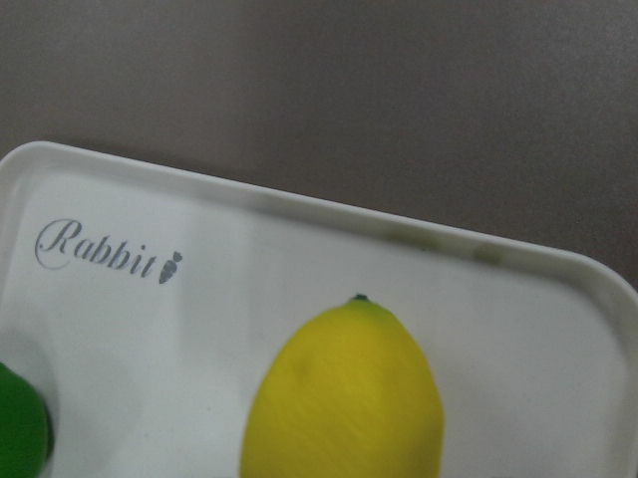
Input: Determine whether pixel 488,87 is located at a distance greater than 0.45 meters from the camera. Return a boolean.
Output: false
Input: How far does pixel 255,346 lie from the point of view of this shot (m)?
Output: 0.201 meters
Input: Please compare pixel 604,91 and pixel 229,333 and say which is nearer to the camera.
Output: pixel 604,91
